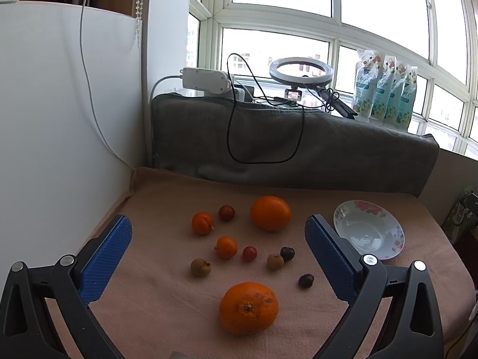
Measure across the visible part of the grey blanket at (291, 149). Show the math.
Real span ≈ 18.0 cm
Endpoints: (286, 188), (297, 107)
Apparent span = √((297 - 286)² + (188 - 107)²) = 82 px
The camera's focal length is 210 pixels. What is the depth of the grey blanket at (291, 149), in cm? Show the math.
Depth = focal length × real span / apparent span = 210 × 18.0 / 82 = 46.1 cm
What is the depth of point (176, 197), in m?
0.439
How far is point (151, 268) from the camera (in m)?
0.271
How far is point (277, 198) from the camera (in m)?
0.364
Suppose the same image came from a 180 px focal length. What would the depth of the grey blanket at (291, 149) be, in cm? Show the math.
Depth = focal length × real span / apparent span = 180 × 18.0 / 82 = 39.5 cm
